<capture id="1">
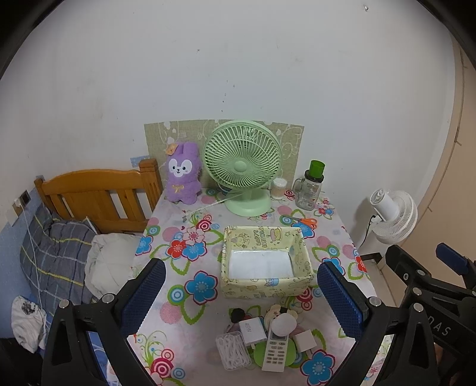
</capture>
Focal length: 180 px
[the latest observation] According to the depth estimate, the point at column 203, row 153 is 19.1 inches from the camera.
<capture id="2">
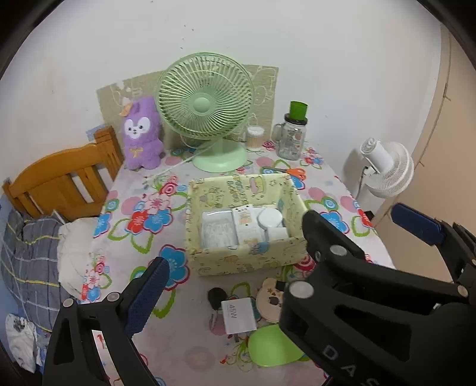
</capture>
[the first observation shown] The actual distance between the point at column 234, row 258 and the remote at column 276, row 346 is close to 10.1 inches.
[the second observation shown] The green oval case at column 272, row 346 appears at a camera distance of 8.7 inches.
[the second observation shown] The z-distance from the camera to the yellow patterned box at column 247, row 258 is 10.3 inches.
